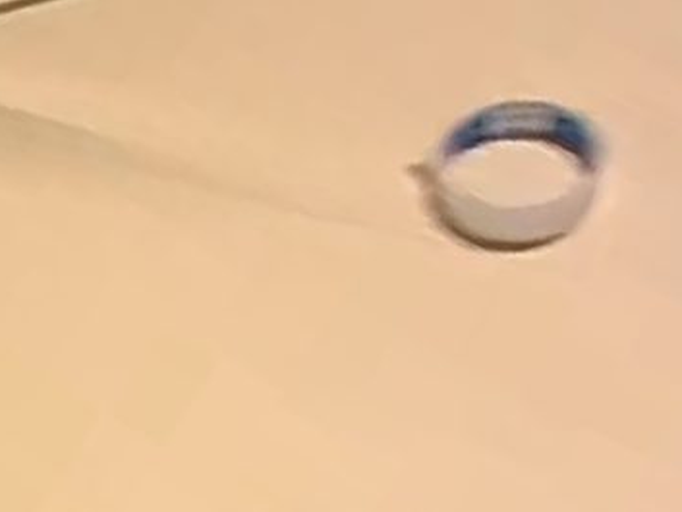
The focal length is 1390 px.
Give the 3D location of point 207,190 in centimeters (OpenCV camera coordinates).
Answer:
(-7.0, -3.5, 73.3)

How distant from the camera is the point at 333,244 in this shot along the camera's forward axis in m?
0.707

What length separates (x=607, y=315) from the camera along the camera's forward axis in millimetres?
639

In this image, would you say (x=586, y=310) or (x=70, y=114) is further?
(x=70, y=114)

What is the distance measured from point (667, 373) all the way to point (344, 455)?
14.5cm

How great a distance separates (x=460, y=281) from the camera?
0.672m

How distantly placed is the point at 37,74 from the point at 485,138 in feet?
0.818

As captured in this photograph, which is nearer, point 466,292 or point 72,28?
point 466,292

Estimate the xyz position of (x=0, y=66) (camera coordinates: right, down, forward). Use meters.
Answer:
(-0.190, -0.106, 0.774)

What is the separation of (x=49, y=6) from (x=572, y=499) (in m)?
0.419

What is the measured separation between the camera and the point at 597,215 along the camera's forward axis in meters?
0.682

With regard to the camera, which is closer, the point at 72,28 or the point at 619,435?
the point at 619,435

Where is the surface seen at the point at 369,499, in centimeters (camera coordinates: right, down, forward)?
(1.2, 10.3, 59.2)

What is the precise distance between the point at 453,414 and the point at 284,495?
0.084m

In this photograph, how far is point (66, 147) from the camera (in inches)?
29.64

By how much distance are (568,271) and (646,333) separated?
0.053 m

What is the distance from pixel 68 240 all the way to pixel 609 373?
0.288 metres

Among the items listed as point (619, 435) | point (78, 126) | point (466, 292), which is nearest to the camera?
point (619, 435)

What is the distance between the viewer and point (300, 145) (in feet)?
2.448

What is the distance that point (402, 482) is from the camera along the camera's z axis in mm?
598

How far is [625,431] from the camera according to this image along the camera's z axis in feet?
1.961

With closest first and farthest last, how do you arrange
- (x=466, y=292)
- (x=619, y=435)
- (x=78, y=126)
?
(x=619, y=435)
(x=466, y=292)
(x=78, y=126)

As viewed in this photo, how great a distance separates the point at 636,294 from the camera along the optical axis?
64.4cm
